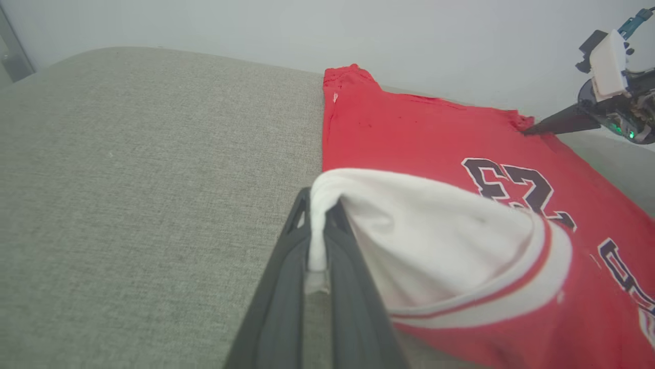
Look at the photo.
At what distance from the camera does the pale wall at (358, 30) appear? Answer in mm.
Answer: 482 millimetres
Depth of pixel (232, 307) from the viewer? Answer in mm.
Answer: 128 millimetres
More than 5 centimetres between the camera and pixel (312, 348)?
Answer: yes
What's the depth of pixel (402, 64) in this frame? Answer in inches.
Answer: 20.6 inches
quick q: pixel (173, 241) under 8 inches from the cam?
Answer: yes
